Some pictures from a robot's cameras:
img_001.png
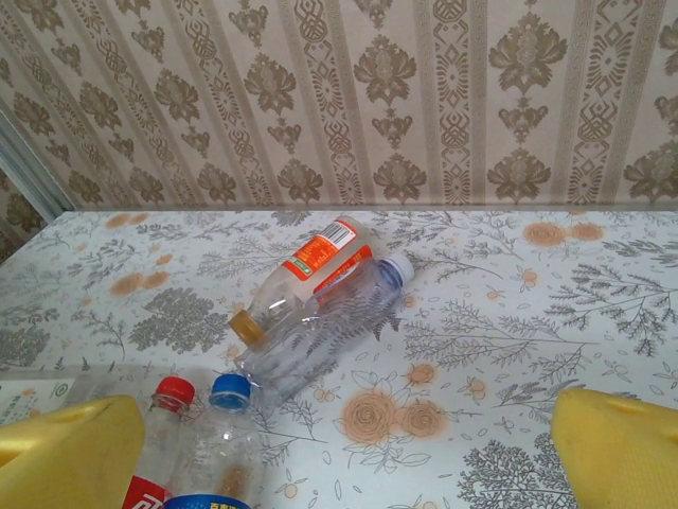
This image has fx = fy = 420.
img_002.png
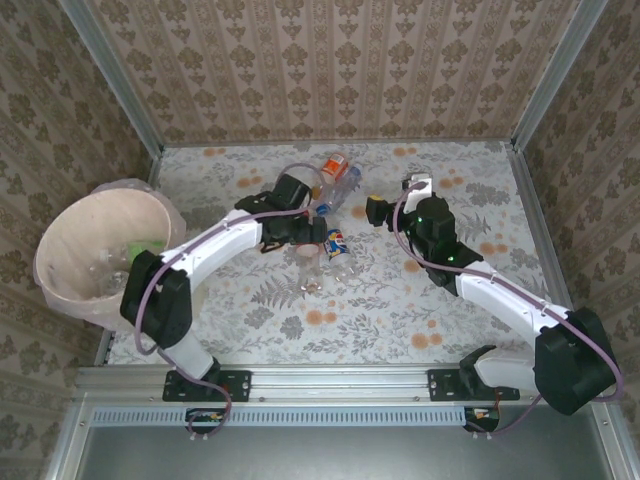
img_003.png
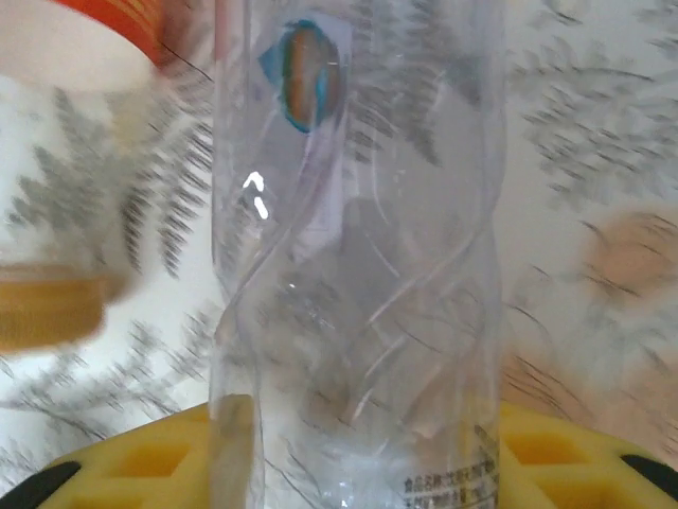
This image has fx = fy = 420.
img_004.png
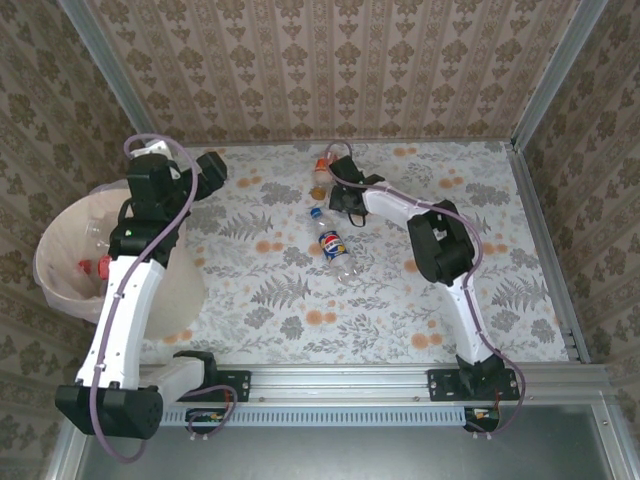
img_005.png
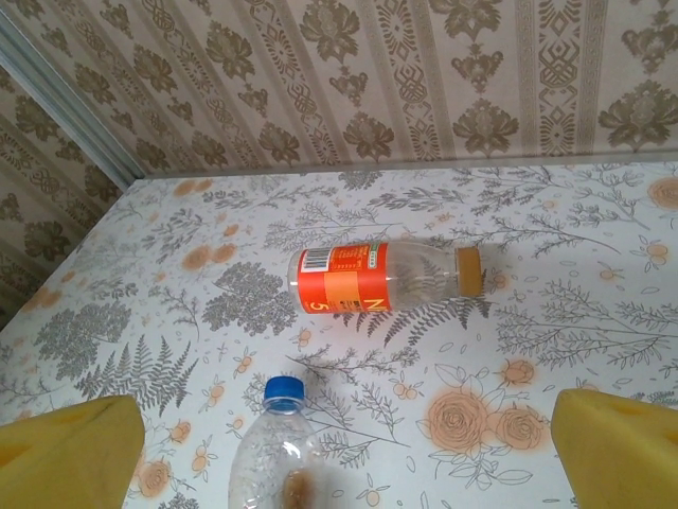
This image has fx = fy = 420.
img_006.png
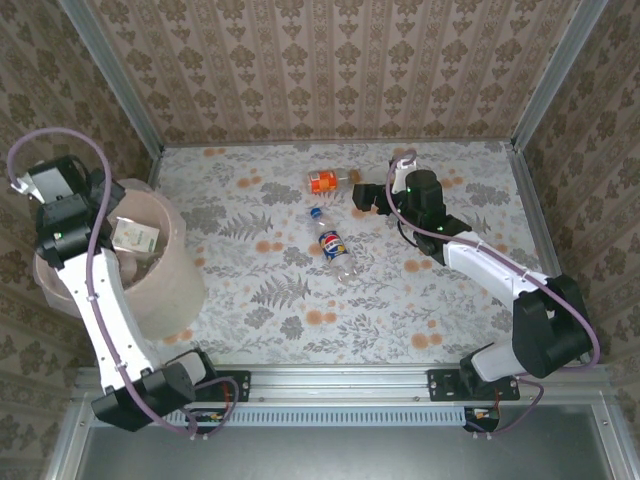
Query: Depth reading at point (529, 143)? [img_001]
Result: Approximately 45.5 cm.
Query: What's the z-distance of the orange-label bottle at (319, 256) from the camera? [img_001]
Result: Maybe 39.4 cm.
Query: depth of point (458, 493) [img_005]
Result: Looks like 26.2 cm.
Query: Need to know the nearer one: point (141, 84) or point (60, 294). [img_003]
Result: That's point (60, 294).
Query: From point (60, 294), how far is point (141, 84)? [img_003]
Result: My estimate is 6.9 cm.
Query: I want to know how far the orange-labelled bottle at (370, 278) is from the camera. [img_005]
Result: Depth: 33.2 cm.
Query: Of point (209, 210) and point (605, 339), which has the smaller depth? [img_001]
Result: point (605, 339)
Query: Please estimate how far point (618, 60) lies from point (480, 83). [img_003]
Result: approx 3.3 cm
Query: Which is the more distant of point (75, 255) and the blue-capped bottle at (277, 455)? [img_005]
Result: Probably point (75, 255).
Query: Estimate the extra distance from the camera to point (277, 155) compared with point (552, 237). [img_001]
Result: Around 13.4 cm, I think.
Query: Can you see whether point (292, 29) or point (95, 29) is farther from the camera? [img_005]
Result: Point (95, 29) is more distant.
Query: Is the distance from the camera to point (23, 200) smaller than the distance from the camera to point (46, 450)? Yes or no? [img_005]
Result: no
